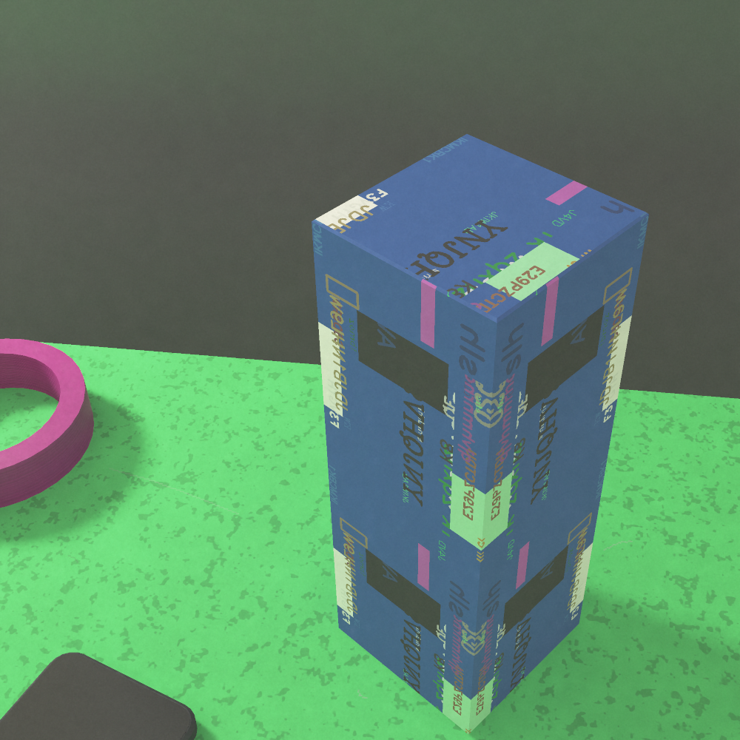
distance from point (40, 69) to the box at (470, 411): 54.2 cm
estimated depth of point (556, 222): 32.8 cm
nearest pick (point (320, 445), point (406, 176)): point (406, 176)
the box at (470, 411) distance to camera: 32.2 cm
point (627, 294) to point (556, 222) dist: 3.8 cm
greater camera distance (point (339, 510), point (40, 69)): point (40, 69)
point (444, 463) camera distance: 34.6 cm
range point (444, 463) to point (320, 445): 21.0 cm
